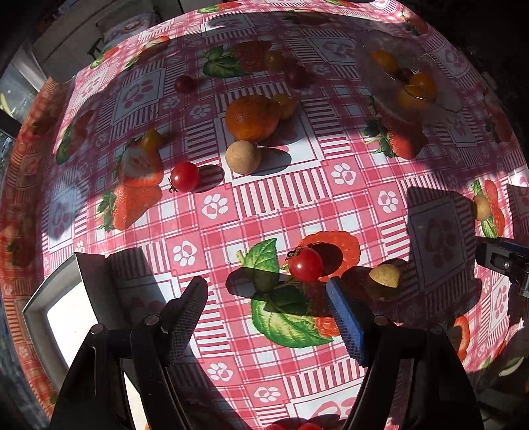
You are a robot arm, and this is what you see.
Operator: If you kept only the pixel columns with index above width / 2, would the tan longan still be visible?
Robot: yes
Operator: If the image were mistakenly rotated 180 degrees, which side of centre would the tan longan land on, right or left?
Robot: left
